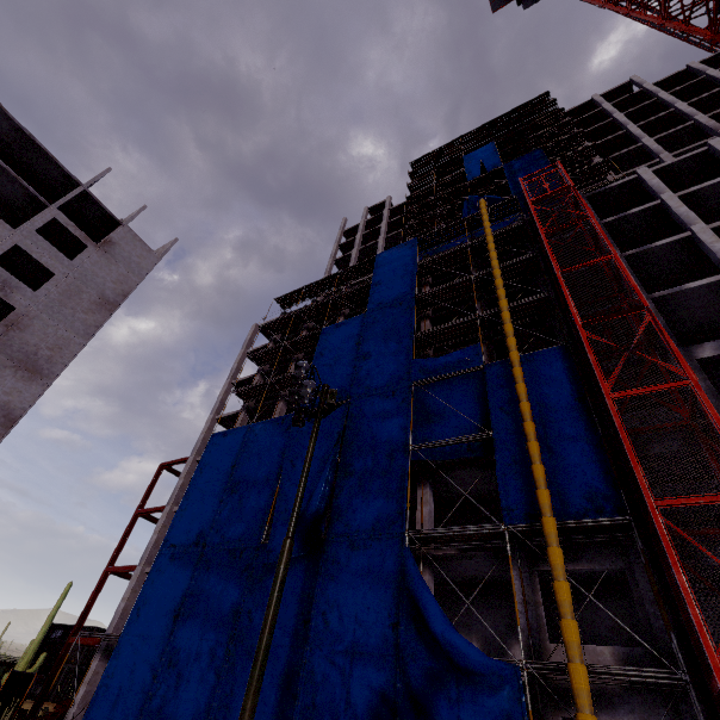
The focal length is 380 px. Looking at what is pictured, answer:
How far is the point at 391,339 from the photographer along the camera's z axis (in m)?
24.7

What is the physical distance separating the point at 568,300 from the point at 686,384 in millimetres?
6269

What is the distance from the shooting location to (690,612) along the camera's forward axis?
9.56 metres

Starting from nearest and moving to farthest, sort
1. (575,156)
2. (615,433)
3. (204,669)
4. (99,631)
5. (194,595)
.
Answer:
(615,433) < (204,669) < (194,595) < (99,631) < (575,156)

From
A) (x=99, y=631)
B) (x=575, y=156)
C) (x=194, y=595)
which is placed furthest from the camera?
(x=575, y=156)

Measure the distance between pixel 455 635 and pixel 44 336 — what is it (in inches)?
1239

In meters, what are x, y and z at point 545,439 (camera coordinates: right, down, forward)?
(7.54, 3.20, 15.39)

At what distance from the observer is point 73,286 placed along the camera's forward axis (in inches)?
1184

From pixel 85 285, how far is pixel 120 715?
28.0 metres

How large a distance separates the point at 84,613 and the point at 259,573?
651 inches

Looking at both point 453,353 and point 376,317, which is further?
point 376,317

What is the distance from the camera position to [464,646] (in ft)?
39.5

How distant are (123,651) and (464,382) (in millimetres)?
21756

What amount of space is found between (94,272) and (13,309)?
6.67 metres

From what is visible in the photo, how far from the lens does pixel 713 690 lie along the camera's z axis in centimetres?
985

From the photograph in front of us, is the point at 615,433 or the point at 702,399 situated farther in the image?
the point at 615,433

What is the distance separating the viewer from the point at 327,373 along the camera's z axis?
25890 mm

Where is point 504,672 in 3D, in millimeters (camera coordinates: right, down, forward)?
(4309, 9246, 11418)

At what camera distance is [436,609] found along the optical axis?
1310 centimetres

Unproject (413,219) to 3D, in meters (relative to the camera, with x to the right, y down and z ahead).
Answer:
(6.74, -17.63, 47.35)

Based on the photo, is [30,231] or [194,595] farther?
[30,231]

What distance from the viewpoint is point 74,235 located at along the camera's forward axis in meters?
31.2

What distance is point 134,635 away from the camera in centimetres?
1981
